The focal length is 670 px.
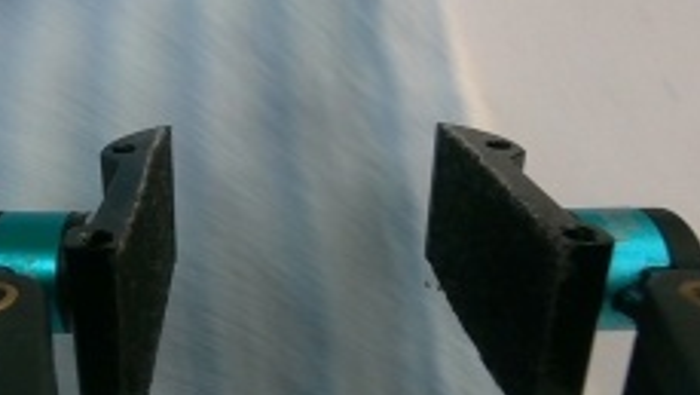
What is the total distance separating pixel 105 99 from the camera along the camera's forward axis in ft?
0.402

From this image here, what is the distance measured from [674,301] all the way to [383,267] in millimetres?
58

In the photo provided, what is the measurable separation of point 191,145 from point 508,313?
67 mm

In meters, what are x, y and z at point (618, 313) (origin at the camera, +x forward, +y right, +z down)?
(0.079, 0.029, 0.012)

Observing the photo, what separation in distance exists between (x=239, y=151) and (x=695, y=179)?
3.47 inches

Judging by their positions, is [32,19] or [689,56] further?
[689,56]

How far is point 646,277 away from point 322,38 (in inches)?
3.17

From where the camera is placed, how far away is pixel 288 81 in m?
0.131

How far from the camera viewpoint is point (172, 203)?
0.379 feet

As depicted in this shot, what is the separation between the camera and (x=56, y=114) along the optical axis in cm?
12.0

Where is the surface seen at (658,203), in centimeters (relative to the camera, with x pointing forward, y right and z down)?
(13.8, 5.7, 0.1)

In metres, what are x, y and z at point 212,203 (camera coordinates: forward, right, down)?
(0.120, -0.025, 0.001)

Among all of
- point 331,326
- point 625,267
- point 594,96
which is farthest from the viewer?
point 594,96

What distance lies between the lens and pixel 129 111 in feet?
0.403

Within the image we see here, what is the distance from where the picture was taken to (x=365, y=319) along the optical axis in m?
0.119

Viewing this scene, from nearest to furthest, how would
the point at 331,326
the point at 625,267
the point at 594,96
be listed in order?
the point at 625,267
the point at 331,326
the point at 594,96

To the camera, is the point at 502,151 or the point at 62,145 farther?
the point at 62,145

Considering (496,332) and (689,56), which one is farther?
(689,56)

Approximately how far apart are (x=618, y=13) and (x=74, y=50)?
115 millimetres

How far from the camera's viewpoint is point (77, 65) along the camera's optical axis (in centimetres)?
12.4

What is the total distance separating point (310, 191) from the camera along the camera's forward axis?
12.5cm

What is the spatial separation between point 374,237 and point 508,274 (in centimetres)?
4.4

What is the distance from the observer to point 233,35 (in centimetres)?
13.3
